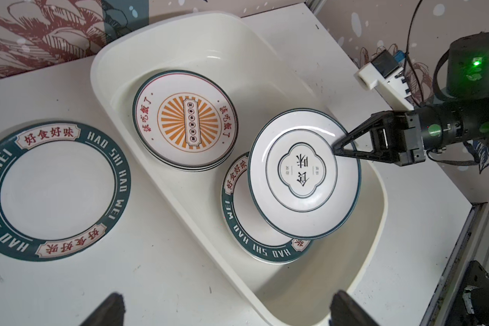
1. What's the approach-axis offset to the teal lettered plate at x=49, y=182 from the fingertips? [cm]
23.8 cm
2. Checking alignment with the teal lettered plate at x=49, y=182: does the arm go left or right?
left
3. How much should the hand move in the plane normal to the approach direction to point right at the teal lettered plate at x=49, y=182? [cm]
left 23.6 cm, down 9.7 cm
